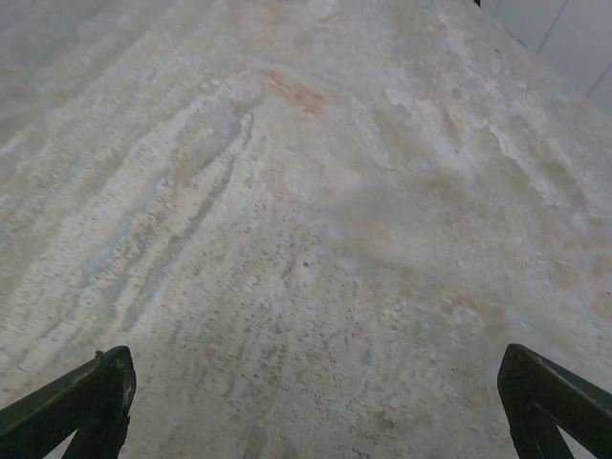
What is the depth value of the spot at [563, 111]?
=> ~8.9 in
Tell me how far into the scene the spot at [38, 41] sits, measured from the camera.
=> ~10.0 in
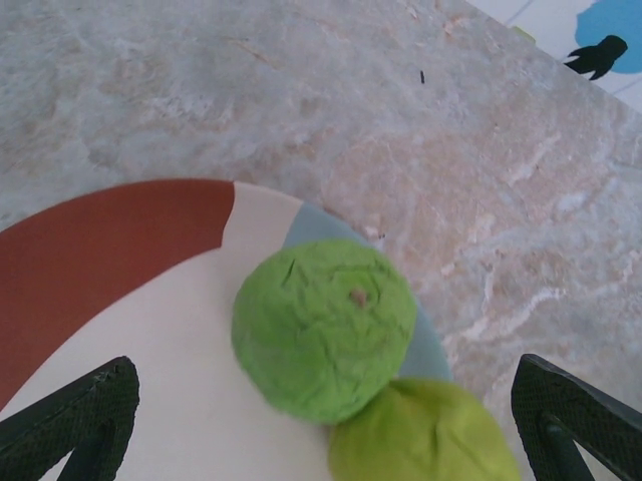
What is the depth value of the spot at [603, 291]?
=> ~10.9 in
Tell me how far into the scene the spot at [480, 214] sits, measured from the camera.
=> ~10.0 in
